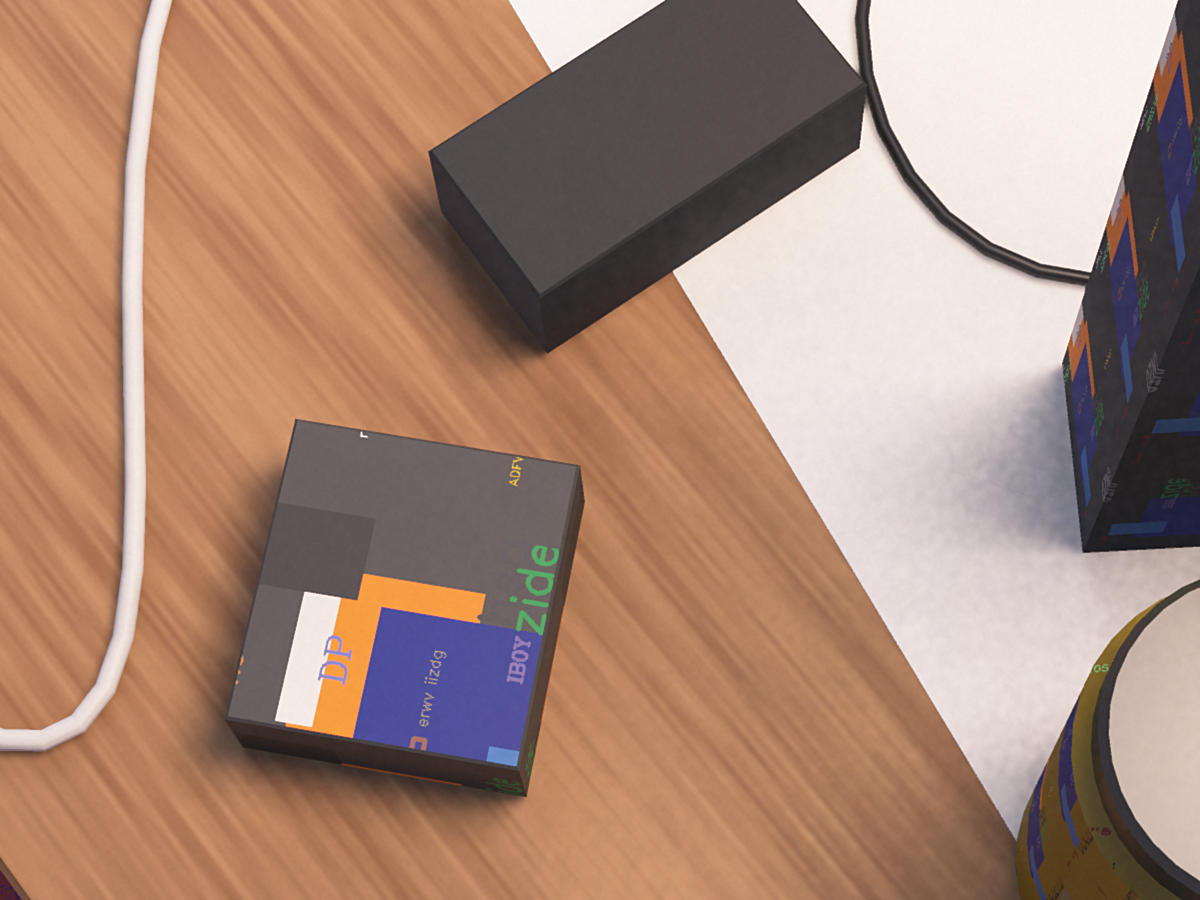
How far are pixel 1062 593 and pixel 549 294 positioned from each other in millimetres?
152

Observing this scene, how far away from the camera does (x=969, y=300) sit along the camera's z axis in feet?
2.464

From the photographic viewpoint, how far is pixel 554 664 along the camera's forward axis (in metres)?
0.722

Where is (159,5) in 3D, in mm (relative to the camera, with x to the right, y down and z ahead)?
(-123, -124, 785)

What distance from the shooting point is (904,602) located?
2.374 ft

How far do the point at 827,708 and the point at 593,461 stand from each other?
0.090 metres

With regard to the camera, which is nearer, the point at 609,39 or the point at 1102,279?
the point at 1102,279

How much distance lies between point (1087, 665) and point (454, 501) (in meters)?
0.166

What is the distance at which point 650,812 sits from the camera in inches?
27.89

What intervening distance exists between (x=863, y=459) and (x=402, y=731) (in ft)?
0.471

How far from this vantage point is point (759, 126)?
0.727 m

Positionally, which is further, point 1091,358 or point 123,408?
point 123,408

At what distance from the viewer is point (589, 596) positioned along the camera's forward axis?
2.388 feet

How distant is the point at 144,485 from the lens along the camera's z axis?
739mm

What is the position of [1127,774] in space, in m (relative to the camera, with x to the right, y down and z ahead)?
(0.105, 0.065, 0.564)

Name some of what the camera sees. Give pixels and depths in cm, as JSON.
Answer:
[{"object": "box", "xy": [408, 607], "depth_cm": 69.7}]

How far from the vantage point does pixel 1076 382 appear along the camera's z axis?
72.0cm

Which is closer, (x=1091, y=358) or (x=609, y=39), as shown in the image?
(x=1091, y=358)
